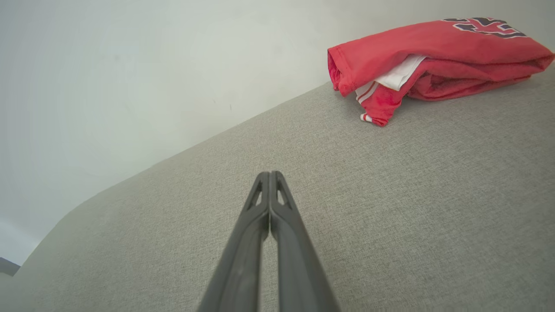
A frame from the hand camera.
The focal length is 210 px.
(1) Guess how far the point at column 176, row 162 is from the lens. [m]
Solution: 0.449
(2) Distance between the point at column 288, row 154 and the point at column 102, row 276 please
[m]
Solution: 0.295
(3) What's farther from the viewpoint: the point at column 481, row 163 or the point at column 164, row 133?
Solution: point at column 164, row 133
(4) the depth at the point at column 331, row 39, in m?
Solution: 0.551
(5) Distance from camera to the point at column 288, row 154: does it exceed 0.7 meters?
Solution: No.
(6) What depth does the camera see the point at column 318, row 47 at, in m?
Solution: 0.559
